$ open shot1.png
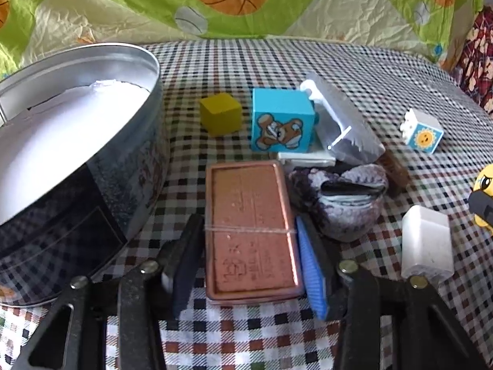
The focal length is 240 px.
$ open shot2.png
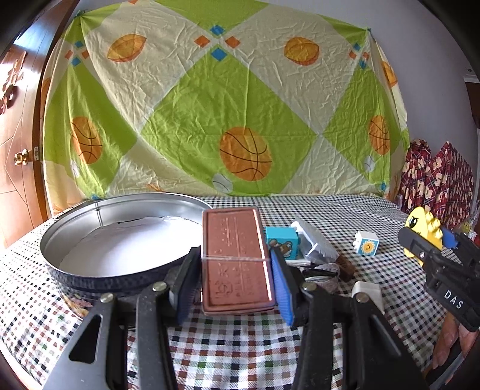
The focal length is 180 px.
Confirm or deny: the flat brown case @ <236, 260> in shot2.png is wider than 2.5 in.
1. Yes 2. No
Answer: 2
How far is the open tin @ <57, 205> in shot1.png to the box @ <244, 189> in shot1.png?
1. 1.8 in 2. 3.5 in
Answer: 2
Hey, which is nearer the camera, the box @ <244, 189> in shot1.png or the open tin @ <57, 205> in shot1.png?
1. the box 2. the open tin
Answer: 2
